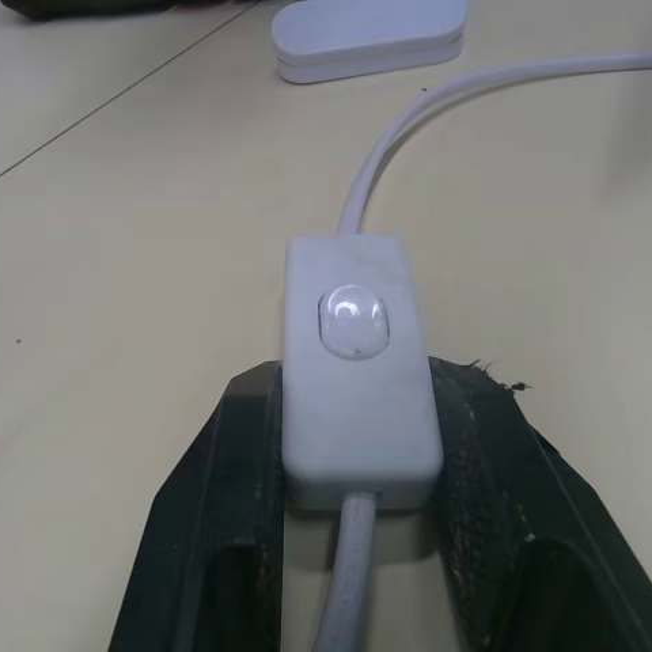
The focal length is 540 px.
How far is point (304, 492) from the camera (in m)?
0.08
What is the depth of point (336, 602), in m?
0.08
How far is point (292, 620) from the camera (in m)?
0.08
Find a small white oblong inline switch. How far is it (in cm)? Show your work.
Location: (353, 318)
Endpoints: (319, 323), (387, 323)
Apparent span = 387 - 319 = 68 px
Actual span ≈ 1.2 cm
Depth = focal length · actual span / apparent span = 540 · 1.2 / 68 = 9.5 cm
